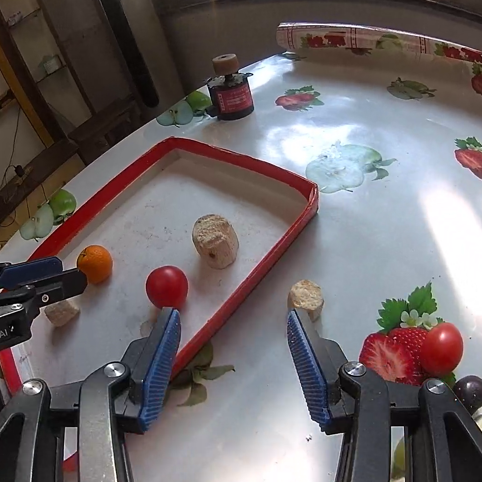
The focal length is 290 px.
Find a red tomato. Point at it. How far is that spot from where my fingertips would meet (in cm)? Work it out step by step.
Where the fingertips would meet: pixel (234, 320), depth ~ 12.9 cm
Red tomato: pixel (166, 282), depth ~ 19.9 cm
Forward = object depth - fingertip depth = 19.9 - 12.9 = 7.0 cm
Right of the fingertips ~ -4.8 cm
Down from the fingertips ~ -0.7 cm
Total distance = sqrt(forward**2 + right**2 + down**2) = sqrt(7.0**2 + (-4.8)**2 + (-0.7)**2) = 8.5 cm
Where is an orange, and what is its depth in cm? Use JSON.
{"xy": [96, 261], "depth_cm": 23.3}
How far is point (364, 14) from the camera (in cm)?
86.3
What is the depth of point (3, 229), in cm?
131.9
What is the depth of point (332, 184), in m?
0.26
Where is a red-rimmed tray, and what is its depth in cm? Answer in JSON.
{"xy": [181, 175], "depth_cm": 32.1}
